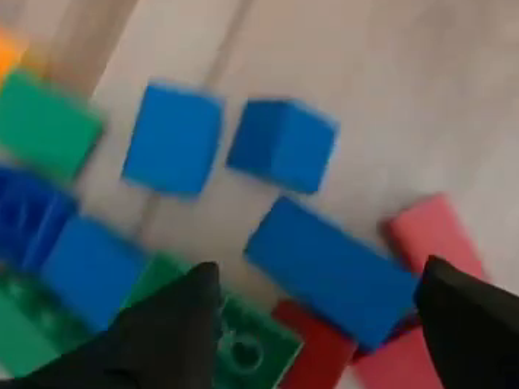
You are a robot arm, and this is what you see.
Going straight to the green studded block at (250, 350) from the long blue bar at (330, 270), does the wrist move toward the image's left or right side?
left

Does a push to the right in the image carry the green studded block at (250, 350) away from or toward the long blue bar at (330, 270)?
toward

